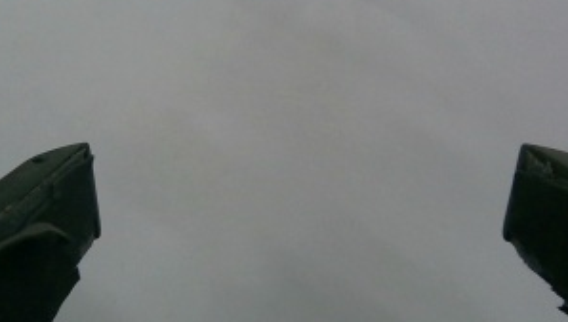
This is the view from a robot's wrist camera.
Query: Which one is deeper in the image, point 241,10 or point 40,113?
Result: Point 241,10
Query: What is the distance between the camera and point 283,143 in m?
Result: 0.191 meters
Query: Going by depth from the camera, is point 10,284 the nearer one relative to point 142,140?
Result: Yes
Query: Tell me if point 94,96 is beyond 0.4 meters from the camera.
Result: No
